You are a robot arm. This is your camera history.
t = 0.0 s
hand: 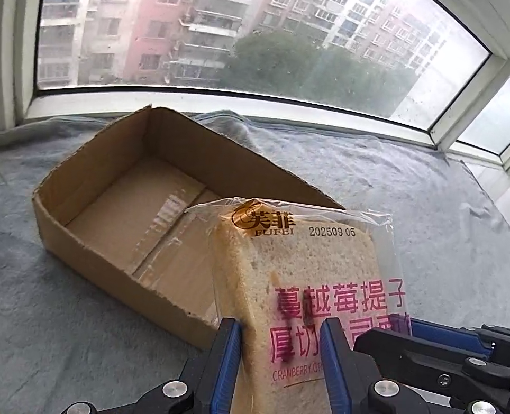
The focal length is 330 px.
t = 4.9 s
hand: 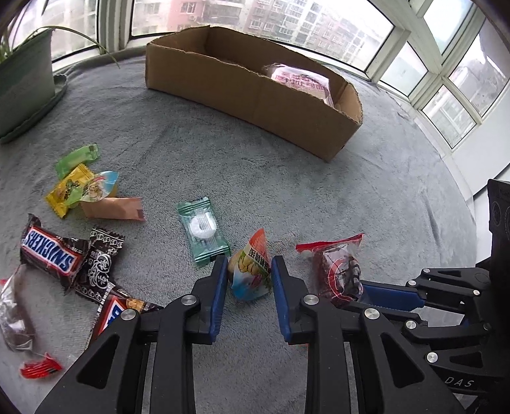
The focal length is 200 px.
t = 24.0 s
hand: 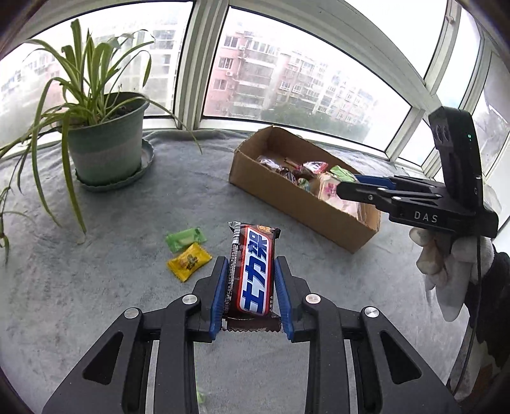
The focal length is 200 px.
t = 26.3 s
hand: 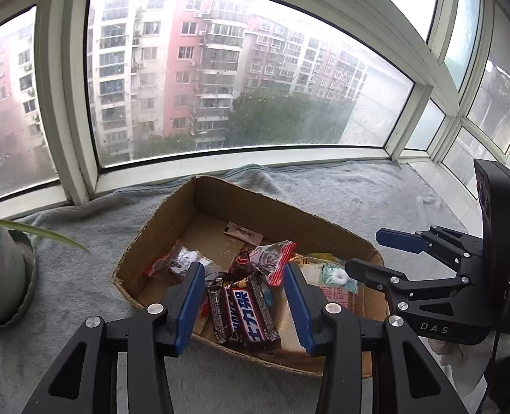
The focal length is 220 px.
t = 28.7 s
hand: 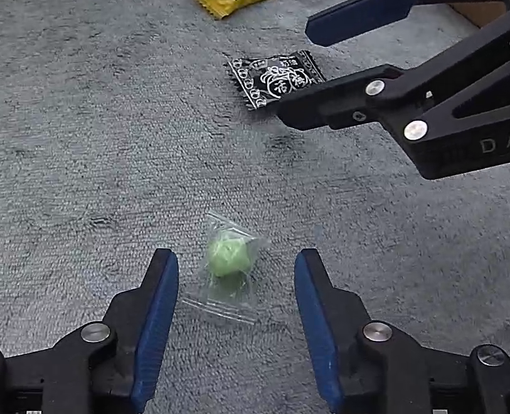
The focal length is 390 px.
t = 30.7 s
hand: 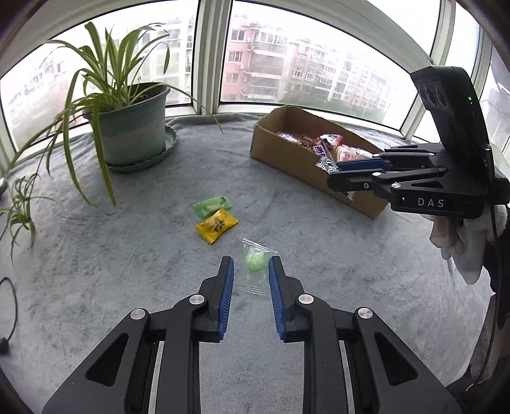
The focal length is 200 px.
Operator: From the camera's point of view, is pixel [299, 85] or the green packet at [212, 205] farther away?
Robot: pixel [299, 85]
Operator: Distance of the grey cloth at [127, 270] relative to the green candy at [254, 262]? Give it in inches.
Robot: around 6.1 inches
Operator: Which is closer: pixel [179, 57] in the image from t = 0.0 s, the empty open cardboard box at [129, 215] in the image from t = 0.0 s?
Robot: the empty open cardboard box at [129, 215] in the image from t = 0.0 s
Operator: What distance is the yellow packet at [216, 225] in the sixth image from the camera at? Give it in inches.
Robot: around 9.0 inches
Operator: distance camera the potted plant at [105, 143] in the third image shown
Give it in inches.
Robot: around 7.4 inches
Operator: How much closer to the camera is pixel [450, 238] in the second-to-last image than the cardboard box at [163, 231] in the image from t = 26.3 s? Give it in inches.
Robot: 2.2 inches
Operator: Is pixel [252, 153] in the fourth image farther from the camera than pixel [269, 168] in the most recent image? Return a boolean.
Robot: true
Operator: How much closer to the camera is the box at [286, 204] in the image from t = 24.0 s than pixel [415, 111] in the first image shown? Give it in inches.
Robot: 14.6 inches
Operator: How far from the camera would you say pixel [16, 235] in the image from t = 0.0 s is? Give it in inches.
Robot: around 9.0 inches
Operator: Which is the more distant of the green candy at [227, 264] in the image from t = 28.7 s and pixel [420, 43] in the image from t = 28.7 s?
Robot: pixel [420, 43] in the image from t = 28.7 s
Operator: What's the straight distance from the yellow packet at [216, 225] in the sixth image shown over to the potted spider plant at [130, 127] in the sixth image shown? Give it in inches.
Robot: around 7.4 inches
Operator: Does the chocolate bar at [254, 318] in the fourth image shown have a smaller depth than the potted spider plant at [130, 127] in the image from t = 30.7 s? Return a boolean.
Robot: true
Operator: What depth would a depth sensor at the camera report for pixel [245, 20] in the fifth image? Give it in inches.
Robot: around 7.6 inches
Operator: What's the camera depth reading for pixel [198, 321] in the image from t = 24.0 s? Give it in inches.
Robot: around 2.6 inches
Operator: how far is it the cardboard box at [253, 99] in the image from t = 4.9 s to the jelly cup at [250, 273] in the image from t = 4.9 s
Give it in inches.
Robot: around 6.3 inches
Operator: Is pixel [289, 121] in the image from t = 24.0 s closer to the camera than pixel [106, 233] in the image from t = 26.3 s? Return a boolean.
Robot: false
